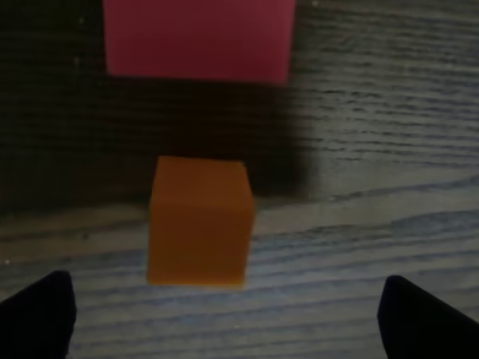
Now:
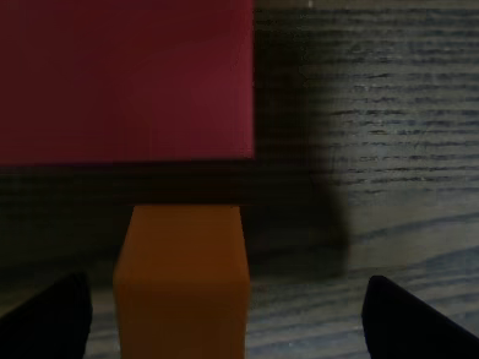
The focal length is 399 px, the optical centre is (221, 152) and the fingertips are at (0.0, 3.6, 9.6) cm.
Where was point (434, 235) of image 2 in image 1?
[398, 201]
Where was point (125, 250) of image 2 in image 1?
[155, 184]
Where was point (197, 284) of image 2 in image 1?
[215, 208]
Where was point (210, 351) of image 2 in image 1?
[220, 265]
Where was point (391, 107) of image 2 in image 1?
[370, 90]
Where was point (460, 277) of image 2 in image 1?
[417, 239]
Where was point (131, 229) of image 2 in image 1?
[158, 171]
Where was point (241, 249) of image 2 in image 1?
[248, 189]
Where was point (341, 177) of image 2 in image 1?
[327, 145]
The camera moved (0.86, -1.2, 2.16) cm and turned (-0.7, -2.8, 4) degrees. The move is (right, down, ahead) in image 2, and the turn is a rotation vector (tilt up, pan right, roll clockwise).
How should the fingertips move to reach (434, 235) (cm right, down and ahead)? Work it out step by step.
Same point in image 1: (398, 201)
Lens distortion: small
With the camera's turn undone = (398, 201) rotated by (0.7, 2.8, -4) degrees = (425, 184)
Disparity in y = 184 - 235 = -51 px
Pixels from centre = 184 - 152 = 32 px
Depth = (focal length · move down - pixels from centre · move ahead) / disparity = (399 · (-1.2) - 32 · 2.16) / (-51) = (-478.8 - 69.12) / (-51) = -547.92 / (-51) = 10.7 cm
Right of the camera = (x - centre x) · depth / focal length = (434 - 221) · 10.7 / 399 = 5.7 cm
Down from the camera = (y - centre y) · depth / focal length = (235 - 152) · 10.7 / 399 = 2.2 cm
Offset = (right, down, depth) - fingertips = (5.7, 2.2, 10.7) - (0.0, 3.6, 9.6) = (5.7, -1.4, 1.1) cm
Would the fingertips close on that exact spot? no
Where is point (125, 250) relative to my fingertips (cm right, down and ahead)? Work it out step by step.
Same point in image 1: (155, 184)
Lens distortion: small
With the camera's turn undone = (155, 184) rotated by (0.7, 2.8, -4) degrees = (177, 183)
Disparity in y = 183 - 250 = -67 px
Pixels from centre = 183 - 152 = 31 px
Depth = (focal length · move down - pixels from centre · move ahead) / disparity = (399 · (-1.2) - 31 · 2.16) / (-67) = (-478.8 - 66.96) / (-67) = -545.76 / (-67) = 8.1 cm
Right of the camera = (x - centre x) · depth / focal length = (125 - 221) · 8.1 / 399 = -1.9 cm
Down from the camera = (y - centre y) · depth / focal length = (250 - 152) · 8.1 / 399 = 2.0 cm
Offset = (right, down, depth) - fingertips = (-1.9, 2.0, 8.1) - (0.0, 3.6, 9.6) = (-1.9, -1.6, -1.5) cm
Would the fingertips close on that exact spot? no
